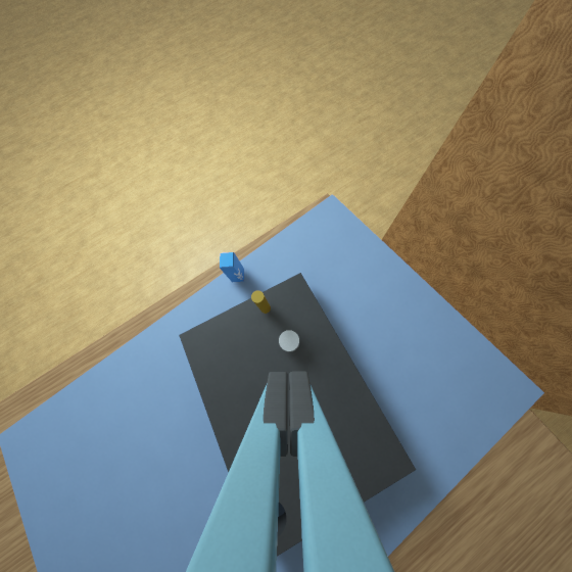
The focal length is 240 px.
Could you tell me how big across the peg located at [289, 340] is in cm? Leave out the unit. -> 2.1
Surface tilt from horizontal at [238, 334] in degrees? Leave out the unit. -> 0
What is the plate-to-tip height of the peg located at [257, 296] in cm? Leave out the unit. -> 4.9
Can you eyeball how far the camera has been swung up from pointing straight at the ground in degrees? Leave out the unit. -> 18
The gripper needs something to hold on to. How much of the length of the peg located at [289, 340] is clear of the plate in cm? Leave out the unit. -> 1.6
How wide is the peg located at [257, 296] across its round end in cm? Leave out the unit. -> 1.2
